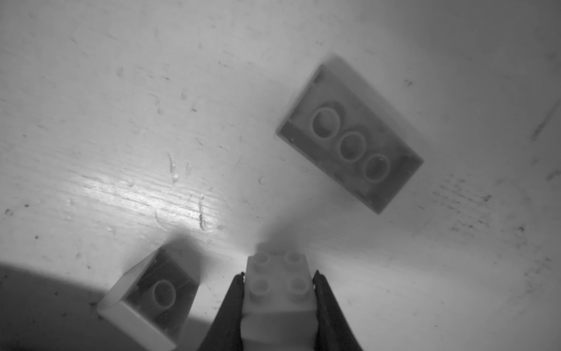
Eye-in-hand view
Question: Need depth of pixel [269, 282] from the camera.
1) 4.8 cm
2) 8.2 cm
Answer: 2

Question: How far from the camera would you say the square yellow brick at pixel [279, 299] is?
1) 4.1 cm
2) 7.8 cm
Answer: 2

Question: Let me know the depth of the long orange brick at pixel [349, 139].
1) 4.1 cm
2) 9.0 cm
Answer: 2

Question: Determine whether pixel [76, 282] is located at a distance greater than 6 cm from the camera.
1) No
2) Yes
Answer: 2

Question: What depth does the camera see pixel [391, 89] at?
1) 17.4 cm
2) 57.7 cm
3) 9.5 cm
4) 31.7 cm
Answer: 3

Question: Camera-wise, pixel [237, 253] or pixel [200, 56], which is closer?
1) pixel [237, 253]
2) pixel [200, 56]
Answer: 2

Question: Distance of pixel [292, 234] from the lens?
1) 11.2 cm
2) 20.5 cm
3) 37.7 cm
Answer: 1

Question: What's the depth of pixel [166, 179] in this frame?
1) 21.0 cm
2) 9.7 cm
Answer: 2

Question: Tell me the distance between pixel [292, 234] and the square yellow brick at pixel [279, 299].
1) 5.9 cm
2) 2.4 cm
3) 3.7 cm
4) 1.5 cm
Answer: 3

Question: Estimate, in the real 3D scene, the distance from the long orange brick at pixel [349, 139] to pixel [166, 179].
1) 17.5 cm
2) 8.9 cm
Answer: 2

